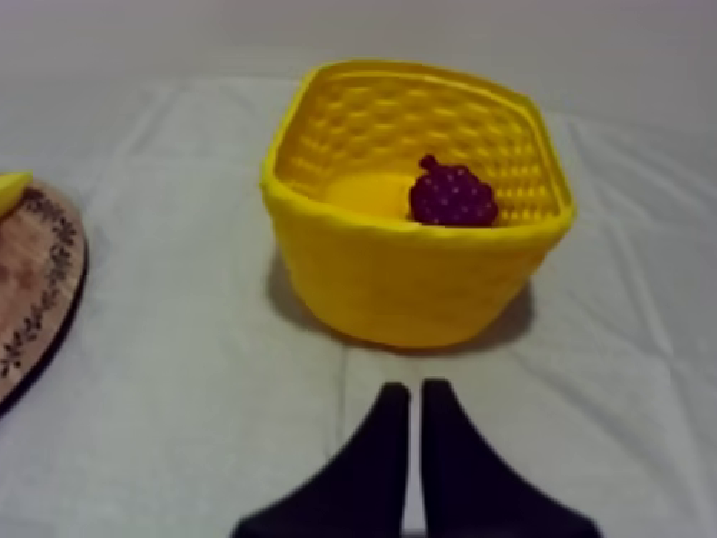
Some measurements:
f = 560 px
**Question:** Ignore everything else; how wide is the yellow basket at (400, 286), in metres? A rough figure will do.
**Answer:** Around 0.17 metres across.

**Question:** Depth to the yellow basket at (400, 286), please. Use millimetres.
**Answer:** Approximately 298 millimetres.

